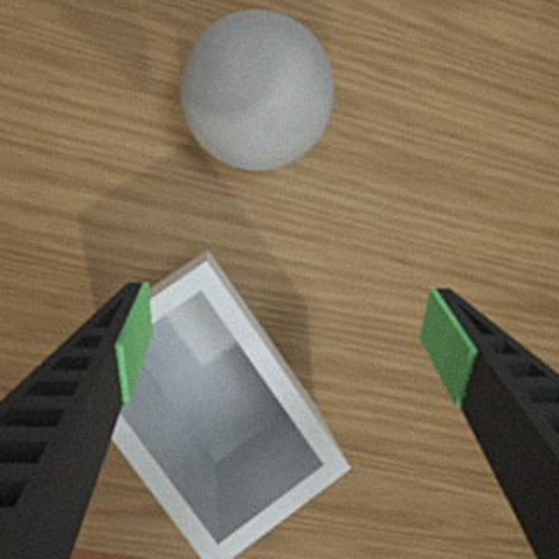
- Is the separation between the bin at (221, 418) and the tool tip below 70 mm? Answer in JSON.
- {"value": false}
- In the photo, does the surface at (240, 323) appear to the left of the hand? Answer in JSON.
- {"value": true}
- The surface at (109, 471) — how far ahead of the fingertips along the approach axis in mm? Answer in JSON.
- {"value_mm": 52}
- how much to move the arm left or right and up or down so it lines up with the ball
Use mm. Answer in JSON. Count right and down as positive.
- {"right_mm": -8, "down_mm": -51}
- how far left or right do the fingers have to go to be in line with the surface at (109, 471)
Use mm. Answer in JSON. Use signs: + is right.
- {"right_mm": -84}
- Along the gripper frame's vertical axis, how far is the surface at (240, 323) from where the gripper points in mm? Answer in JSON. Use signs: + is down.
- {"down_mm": 31}
